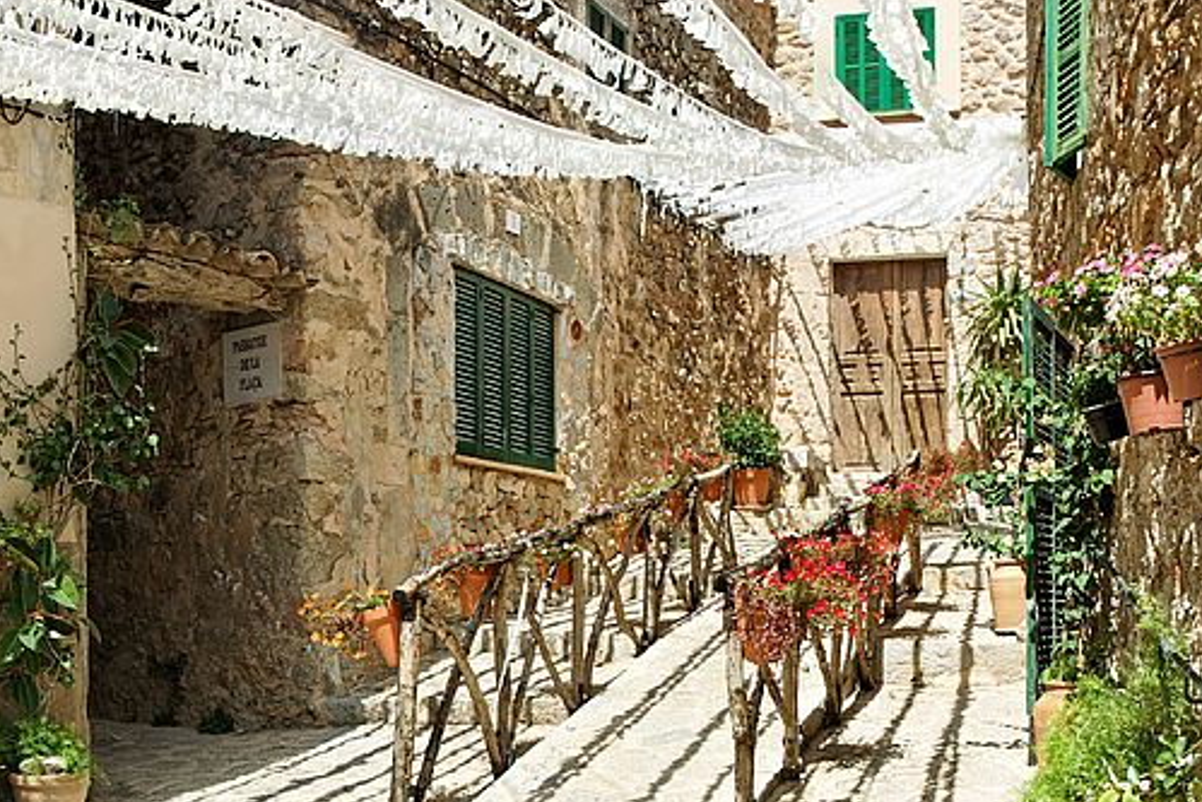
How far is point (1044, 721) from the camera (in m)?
5.551
